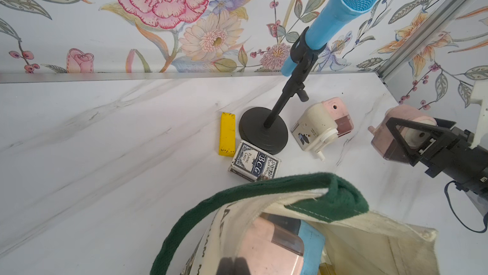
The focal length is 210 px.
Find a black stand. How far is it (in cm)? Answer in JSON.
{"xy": [263, 130], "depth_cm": 45.0}
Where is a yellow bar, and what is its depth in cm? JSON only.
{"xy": [227, 118], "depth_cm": 44.3}
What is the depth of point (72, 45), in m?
0.391
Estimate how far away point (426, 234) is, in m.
0.162
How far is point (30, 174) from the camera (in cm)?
31.3
